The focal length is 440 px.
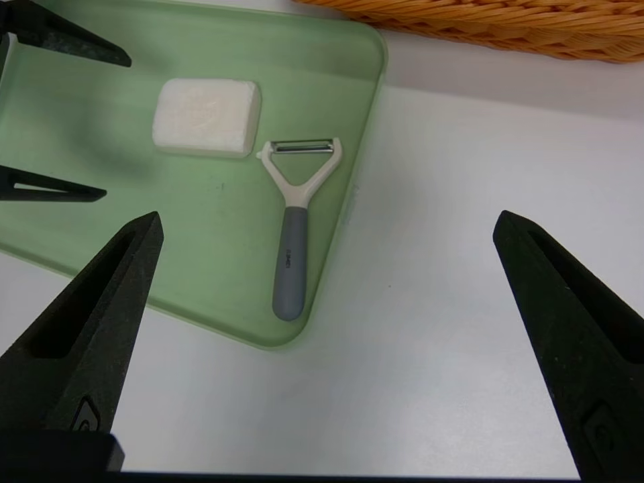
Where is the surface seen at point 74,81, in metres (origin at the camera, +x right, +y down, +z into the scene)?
(-0.245, -0.159, 0.412)

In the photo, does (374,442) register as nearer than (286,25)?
Yes

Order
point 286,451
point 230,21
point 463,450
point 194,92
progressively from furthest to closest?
point 230,21
point 194,92
point 286,451
point 463,450

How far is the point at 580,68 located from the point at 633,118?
1.96 inches

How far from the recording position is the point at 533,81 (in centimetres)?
32.9

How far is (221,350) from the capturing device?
0.344 metres

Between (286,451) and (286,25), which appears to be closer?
(286,451)

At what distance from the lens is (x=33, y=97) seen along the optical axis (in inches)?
16.56

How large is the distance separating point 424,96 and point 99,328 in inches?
12.53

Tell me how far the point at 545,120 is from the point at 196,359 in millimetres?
320

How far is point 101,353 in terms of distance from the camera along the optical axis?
0.080 m

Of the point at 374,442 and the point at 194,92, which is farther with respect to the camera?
the point at 194,92

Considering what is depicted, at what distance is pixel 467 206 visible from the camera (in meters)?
0.325

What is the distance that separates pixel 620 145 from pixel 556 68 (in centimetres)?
7.0

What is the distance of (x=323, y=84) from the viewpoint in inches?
14.12

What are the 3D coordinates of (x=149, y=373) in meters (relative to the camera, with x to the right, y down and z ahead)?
(-0.145, 0.111, 0.353)

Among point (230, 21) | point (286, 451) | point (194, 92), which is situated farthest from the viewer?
point (230, 21)

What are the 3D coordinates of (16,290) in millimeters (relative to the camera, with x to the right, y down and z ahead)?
(-292, 47, 392)

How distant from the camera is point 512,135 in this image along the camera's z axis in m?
0.326

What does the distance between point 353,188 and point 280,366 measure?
14.9 cm

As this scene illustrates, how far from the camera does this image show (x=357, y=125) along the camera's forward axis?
1.141ft

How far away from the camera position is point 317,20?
361 millimetres

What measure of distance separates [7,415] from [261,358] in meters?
0.285
